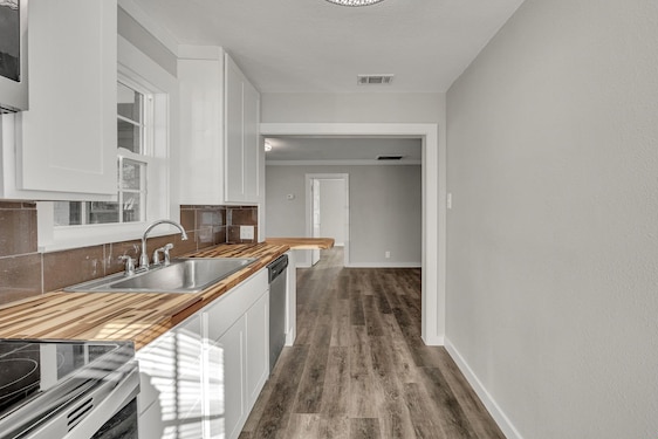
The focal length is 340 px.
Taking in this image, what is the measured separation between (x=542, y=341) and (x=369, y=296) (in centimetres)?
341

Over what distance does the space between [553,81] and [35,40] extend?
1.85m

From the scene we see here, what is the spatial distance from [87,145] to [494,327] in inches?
87.0

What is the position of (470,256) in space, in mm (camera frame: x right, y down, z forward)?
(1042, 274, 2485)

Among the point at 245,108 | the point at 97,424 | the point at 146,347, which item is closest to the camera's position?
the point at 97,424

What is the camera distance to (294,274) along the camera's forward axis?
3.31m

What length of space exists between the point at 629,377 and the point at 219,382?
151 centimetres

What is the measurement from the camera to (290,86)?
296cm

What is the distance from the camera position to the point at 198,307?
51.4 inches

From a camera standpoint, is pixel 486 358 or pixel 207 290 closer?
pixel 207 290

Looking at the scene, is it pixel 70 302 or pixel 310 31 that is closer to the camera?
pixel 70 302

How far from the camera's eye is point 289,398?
2290mm

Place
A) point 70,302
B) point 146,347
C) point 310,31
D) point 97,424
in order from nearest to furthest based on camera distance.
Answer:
point 97,424
point 146,347
point 70,302
point 310,31

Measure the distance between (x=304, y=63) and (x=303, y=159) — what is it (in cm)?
464

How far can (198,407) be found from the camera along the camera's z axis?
139 centimetres

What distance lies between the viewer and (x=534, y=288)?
5.25ft

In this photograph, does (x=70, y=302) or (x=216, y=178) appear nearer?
(x=70, y=302)

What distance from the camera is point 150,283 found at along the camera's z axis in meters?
1.88

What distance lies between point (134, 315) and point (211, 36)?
176cm

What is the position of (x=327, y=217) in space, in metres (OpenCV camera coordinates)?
(-0.03, -0.08, 10.96)

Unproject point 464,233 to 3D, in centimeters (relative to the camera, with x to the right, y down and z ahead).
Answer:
(105, 11, 261)

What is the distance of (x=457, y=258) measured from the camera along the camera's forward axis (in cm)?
279

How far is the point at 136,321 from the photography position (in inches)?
42.0
